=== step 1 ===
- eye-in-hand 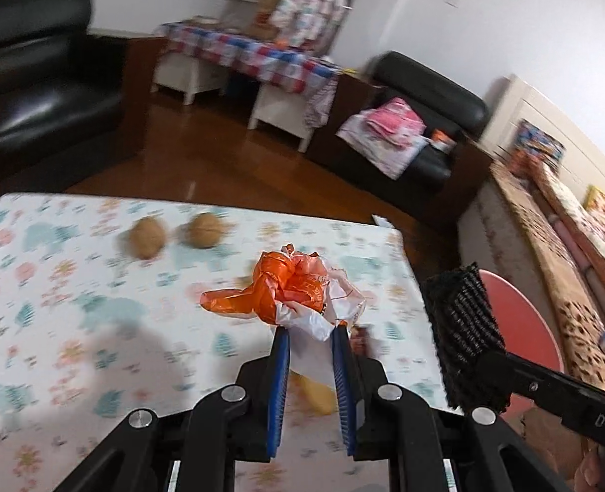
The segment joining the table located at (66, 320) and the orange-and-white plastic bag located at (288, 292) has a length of 19.9 centimeters.
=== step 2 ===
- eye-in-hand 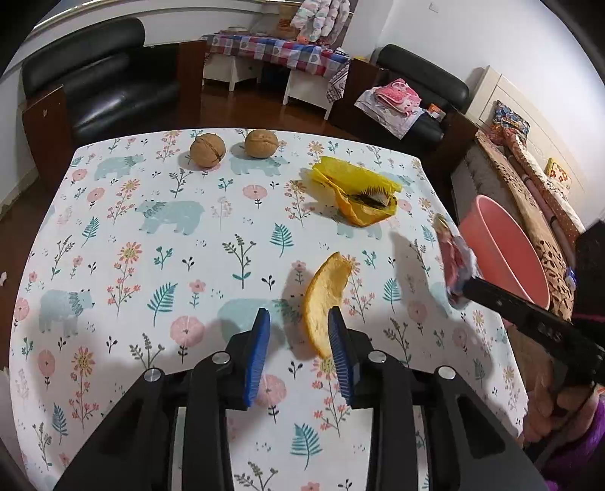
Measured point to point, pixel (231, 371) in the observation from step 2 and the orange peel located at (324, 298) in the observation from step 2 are 7.5 centimeters apart.
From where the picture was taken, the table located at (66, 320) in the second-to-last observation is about 18.8 centimeters away.
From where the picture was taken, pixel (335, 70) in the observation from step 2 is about 116.8 centimeters away.
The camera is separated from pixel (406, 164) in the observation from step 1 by 145.3 centimeters.
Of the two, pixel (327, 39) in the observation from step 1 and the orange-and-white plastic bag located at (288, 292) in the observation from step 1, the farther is pixel (327, 39) in the observation from step 1.
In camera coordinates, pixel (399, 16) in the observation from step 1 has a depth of 163.0 centimeters.
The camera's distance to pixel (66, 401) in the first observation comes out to 14.6 centimeters.
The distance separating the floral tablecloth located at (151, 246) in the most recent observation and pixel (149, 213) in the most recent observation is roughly 3.6 centimeters.
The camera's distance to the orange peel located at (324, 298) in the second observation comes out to 13.7 centimeters.
